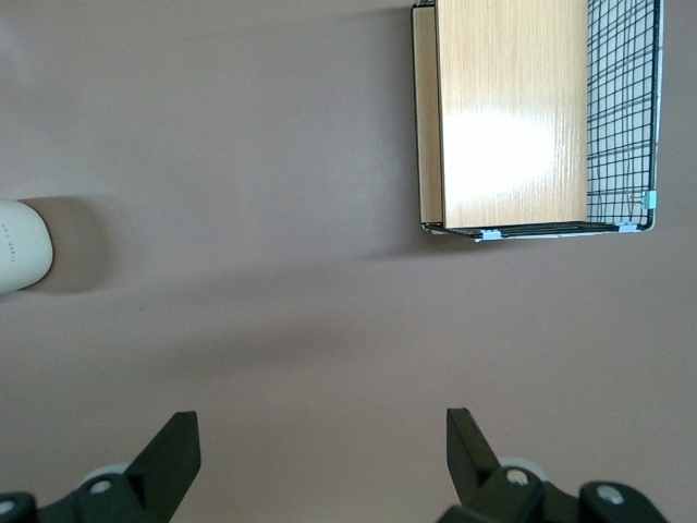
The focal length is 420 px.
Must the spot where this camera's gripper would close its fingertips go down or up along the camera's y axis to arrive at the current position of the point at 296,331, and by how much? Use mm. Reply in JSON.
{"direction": "down", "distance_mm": 50}

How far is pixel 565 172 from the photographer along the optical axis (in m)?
0.449

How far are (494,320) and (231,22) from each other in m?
0.563

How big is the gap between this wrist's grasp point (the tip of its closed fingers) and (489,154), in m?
0.367

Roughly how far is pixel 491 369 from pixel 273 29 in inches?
22.85

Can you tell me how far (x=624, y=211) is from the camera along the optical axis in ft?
1.314

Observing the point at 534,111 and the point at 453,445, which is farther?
the point at 534,111

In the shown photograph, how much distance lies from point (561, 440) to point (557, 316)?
20.3cm

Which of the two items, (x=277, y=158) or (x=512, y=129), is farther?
(x=277, y=158)

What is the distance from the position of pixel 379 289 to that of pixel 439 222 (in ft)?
0.424

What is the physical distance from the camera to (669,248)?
2.026 feet

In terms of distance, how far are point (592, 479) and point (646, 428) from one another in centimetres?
11.7

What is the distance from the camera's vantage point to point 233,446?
64.6cm

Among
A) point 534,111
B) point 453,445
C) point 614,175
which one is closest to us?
point 453,445

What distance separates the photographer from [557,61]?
433 mm

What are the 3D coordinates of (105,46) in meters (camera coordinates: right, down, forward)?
(-0.337, -0.293, 0.564)

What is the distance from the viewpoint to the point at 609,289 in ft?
2.049

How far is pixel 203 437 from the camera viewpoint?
64.3 cm

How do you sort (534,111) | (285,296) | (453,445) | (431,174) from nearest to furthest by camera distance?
(453,445) → (534,111) → (431,174) → (285,296)

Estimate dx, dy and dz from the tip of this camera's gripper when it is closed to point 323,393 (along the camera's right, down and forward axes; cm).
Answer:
(-3.5, 14.7, 48.3)

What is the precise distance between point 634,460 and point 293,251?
0.633 meters

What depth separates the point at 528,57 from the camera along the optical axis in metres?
0.431

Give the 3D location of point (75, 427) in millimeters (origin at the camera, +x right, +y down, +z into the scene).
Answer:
(-426, 254, 637)

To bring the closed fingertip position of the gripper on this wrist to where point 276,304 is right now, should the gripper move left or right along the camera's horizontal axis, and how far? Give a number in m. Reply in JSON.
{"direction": "left", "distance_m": 0.104}

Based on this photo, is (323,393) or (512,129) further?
(323,393)

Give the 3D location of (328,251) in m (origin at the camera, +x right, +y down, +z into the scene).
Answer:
(-0.036, -0.016, 0.609)

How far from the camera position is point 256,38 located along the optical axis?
56.6cm
